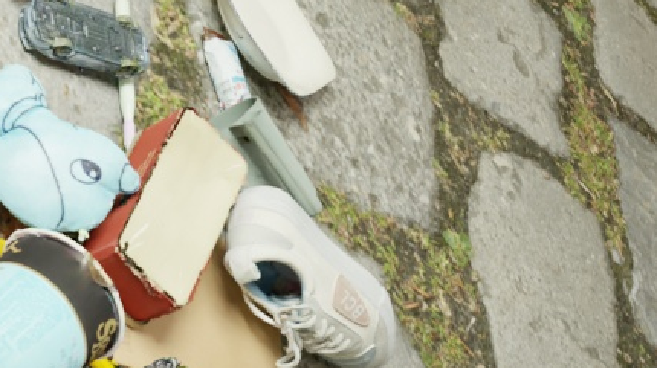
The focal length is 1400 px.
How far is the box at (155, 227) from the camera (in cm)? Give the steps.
Endpoints: (216, 130), (126, 313)
Actual size ~ 16.3 cm
Apparent size = sqrt((216 - 126)**2 + (313 - 130)**2) = 204 px
Distance from the camera = focal length * actual size / apparent size = 1400 * 16.3 / 204 = 111.9 cm
